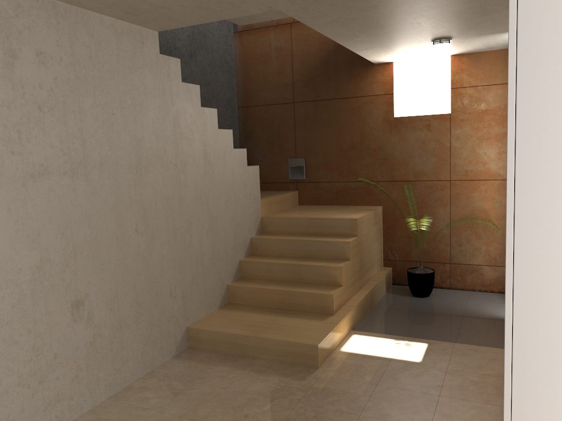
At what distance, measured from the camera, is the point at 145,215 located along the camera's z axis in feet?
11.6

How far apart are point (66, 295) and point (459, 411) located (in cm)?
244

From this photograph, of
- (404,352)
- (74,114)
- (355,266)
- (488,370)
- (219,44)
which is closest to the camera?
(74,114)

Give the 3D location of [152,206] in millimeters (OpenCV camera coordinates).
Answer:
(-950, -30, 3591)

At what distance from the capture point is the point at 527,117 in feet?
4.41

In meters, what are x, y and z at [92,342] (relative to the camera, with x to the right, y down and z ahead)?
(-1.20, 0.84, 3.09)

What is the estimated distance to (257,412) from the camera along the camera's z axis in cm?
297

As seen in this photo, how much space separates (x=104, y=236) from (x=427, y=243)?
3607 mm

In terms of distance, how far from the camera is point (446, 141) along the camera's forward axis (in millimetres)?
5219

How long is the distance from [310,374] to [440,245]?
260 centimetres

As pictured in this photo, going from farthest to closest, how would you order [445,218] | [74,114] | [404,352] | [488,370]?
[445,218] > [404,352] > [488,370] > [74,114]

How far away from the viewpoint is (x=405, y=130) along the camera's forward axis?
17.7ft

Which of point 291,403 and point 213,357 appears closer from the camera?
point 291,403

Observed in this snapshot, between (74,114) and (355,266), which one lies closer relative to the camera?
(74,114)

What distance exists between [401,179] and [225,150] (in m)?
2.12

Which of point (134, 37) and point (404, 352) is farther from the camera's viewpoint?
point (404, 352)

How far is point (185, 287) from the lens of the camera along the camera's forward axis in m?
3.97

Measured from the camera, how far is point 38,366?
274cm

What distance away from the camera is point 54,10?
2805mm

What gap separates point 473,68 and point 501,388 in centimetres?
327

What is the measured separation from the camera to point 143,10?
10.1 feet

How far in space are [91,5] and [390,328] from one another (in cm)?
341

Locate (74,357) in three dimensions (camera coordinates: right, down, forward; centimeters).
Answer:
(-126, 90, 297)
